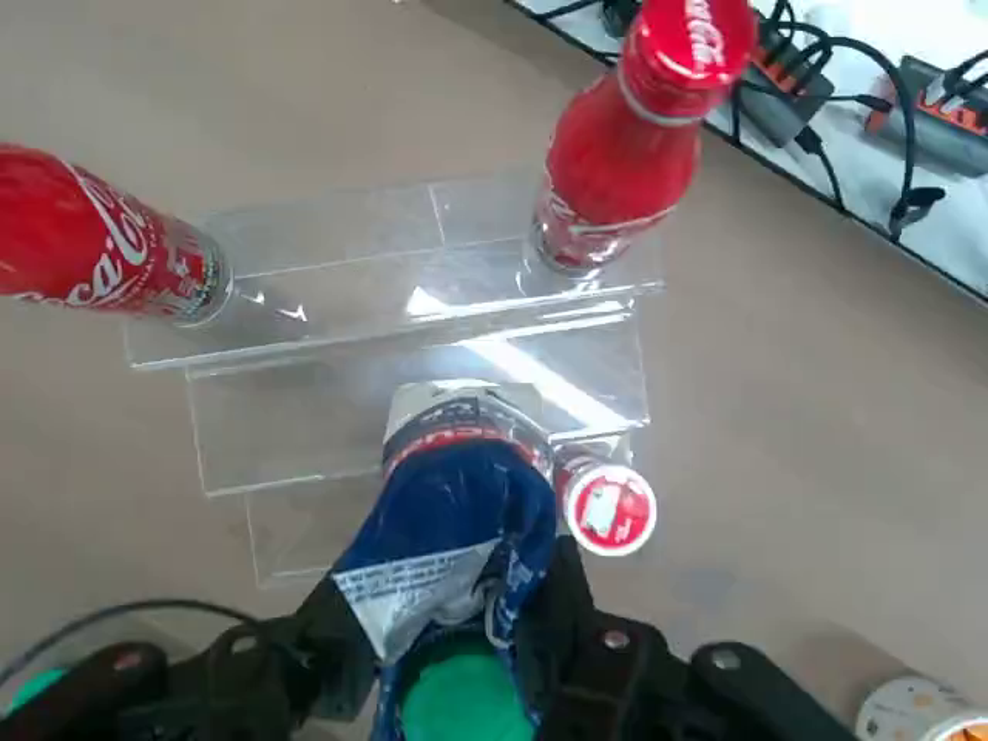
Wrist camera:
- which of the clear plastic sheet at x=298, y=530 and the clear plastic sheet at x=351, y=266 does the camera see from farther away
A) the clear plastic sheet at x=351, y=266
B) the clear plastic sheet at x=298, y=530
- B
